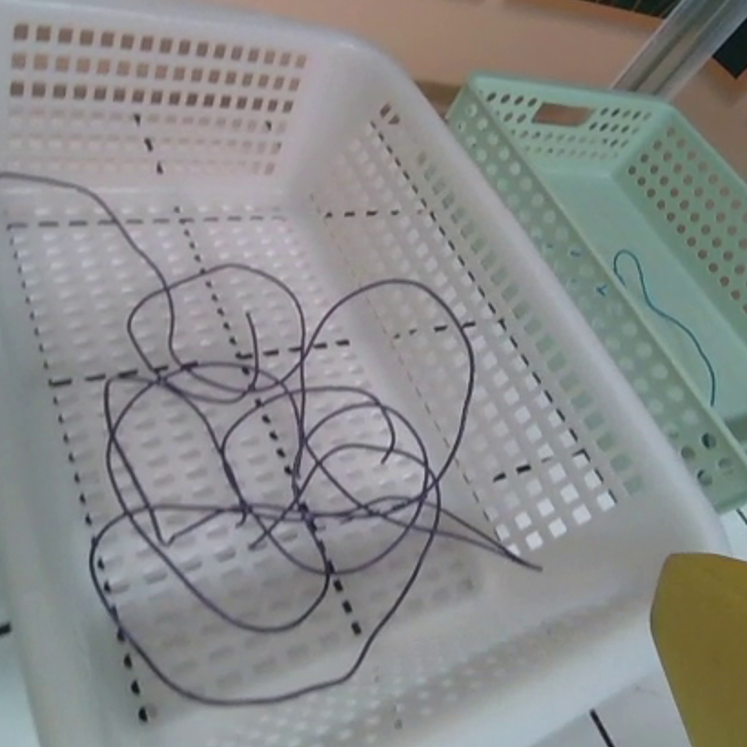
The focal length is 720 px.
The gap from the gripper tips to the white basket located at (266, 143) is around 15 inches.
